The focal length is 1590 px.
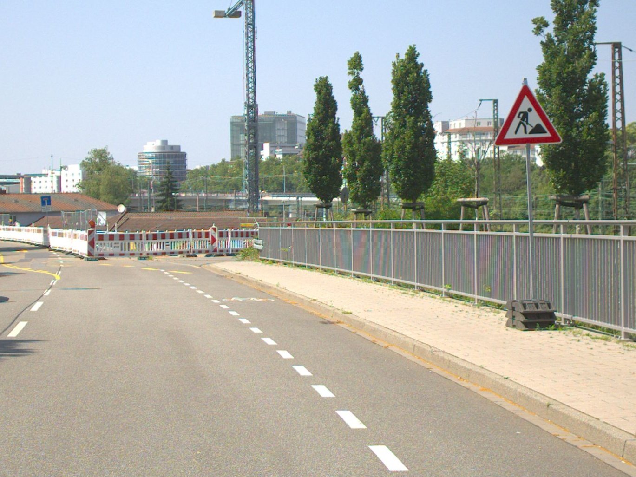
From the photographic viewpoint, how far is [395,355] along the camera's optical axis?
59.0 ft

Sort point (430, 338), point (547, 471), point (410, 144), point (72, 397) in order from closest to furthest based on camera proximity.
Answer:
point (547, 471), point (72, 397), point (430, 338), point (410, 144)

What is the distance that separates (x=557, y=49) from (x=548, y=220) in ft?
17.9

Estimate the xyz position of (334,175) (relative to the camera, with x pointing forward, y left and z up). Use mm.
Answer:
(53419, -550, 2084)

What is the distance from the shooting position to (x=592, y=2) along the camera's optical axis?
25.9 metres

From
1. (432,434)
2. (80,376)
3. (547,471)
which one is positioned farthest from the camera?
(80,376)

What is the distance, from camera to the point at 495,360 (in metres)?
15.9

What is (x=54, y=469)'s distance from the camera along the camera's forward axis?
973 cm

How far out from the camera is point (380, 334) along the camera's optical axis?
21192 mm

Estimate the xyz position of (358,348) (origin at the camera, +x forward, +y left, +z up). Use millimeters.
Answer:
(18886, -476, -1297)

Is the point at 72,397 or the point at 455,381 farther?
the point at 455,381

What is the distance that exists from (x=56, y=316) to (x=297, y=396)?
11527 mm

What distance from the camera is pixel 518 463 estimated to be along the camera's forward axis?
32.8 ft

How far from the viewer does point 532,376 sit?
14.4 metres

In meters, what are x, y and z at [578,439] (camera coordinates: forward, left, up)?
(11.15, -1.81, -1.39)

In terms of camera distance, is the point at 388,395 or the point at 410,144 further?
the point at 410,144

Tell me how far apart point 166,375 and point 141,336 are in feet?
17.1

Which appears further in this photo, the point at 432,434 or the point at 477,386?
the point at 477,386

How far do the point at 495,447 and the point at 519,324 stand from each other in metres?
9.20

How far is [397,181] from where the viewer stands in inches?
1832

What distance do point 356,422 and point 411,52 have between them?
28215 mm

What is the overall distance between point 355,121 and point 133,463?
44.4 metres

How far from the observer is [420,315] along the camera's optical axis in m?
22.8
